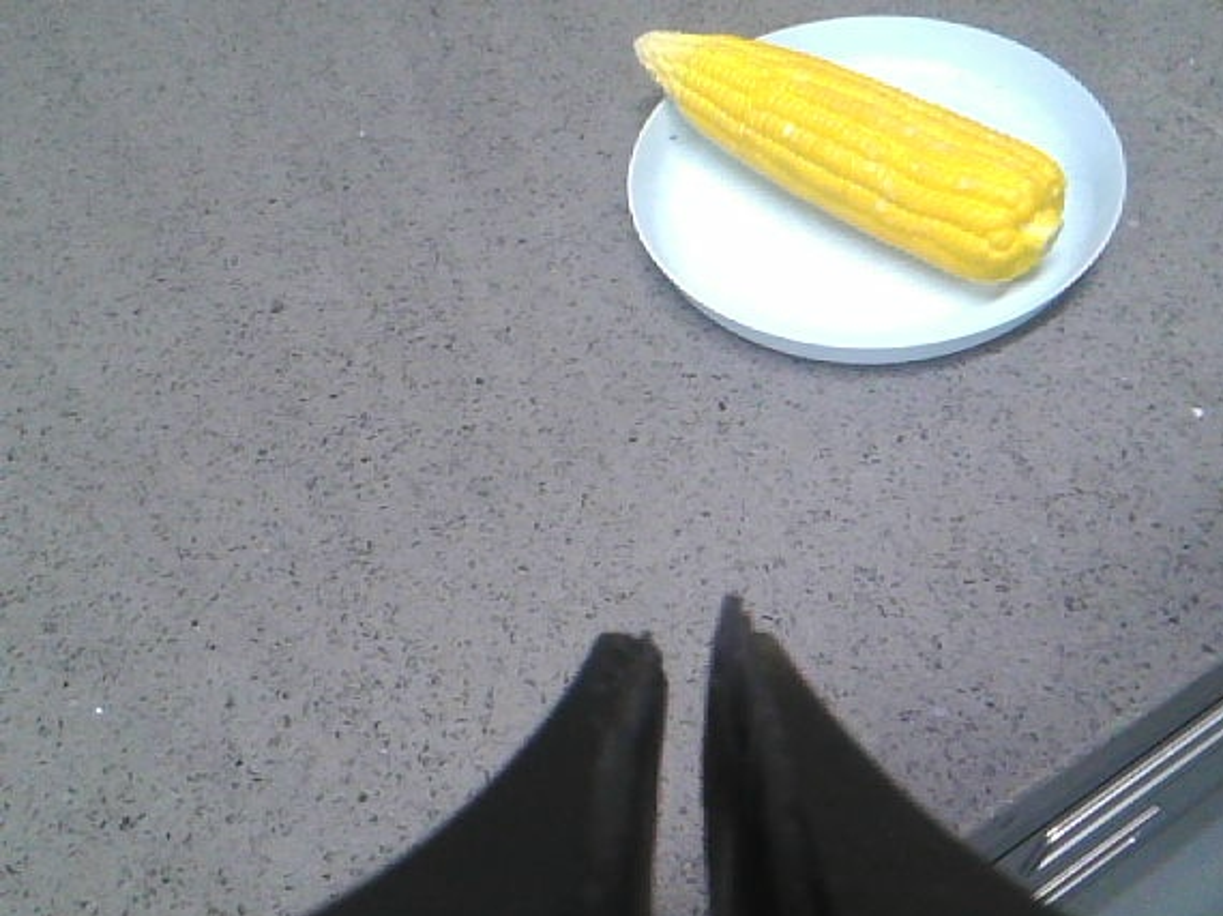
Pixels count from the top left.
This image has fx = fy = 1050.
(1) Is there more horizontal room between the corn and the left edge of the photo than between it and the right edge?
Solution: Yes
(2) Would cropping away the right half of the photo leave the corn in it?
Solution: No
